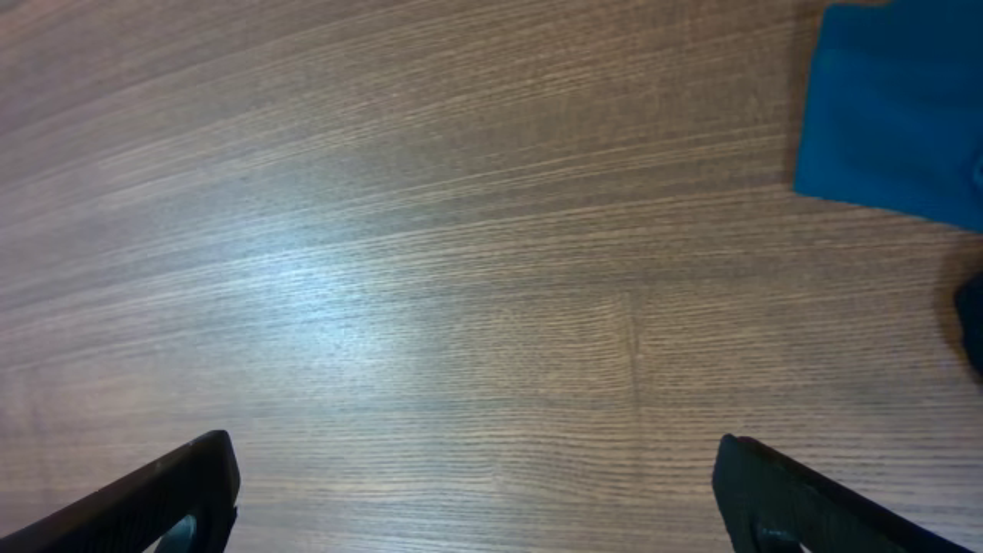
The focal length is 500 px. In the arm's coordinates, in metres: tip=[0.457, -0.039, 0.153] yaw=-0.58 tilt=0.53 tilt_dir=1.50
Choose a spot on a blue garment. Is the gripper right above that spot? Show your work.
Blue garment: at (893, 129)
Where the gripper would land: (575, 353)
Error right in the picture ~ 0.131 m
Error up in the picture ~ 0.099 m
Picture right, in the arm's axes = (cos(yaw), sin(yaw)) = (cos(-0.58), sin(-0.58)) = (0.836, -0.548)
Picture up, in the arm's axes = (-sin(yaw), cos(yaw)) = (0.548, 0.836)
Move = error right * picture right + error up * picture up = 0.131 * (0.836, -0.548) + 0.099 * (0.548, 0.836) = (0.164, 0.011) m
Target = tip + move = (0.457, -0.039) + (0.164, 0.011) = (0.621, -0.028) m
Length of the move = sqrt(0.164**2 + 0.011**2) = 0.164 m
Lined up (within 0.02 m)? 0.164 >= 0.02, so no
